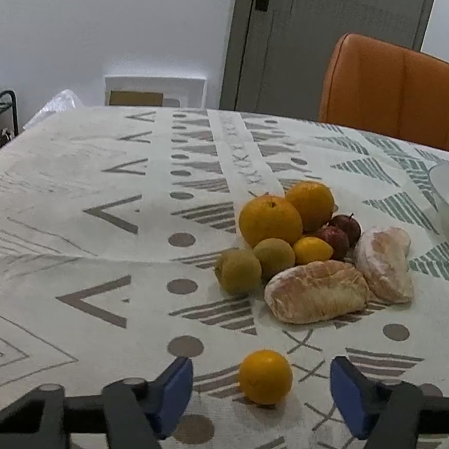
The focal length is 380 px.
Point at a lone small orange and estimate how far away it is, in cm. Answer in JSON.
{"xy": [264, 376], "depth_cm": 16.4}
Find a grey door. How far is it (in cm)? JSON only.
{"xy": [334, 7], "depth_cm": 136.1}
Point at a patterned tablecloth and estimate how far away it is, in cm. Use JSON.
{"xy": [11, 290], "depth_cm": 19.2}
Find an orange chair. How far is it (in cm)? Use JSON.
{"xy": [406, 90], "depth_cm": 77.8}
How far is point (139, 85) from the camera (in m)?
1.46
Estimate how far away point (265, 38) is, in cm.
143.2
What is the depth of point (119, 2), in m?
1.24
